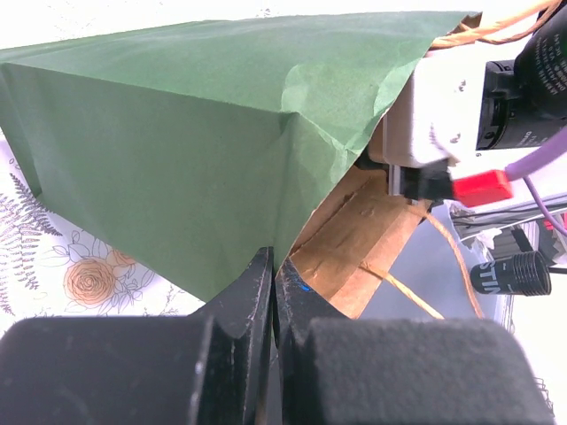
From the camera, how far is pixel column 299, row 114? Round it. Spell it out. eleven centimetres
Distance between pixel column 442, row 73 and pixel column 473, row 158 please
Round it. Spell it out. four centimetres
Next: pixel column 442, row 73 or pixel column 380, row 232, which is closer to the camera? pixel column 442, row 73
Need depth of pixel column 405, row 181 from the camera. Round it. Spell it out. fifteen centimetres
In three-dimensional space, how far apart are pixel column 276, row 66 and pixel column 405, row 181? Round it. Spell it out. eight centimetres
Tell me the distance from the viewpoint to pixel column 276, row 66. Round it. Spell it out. twelve centimetres
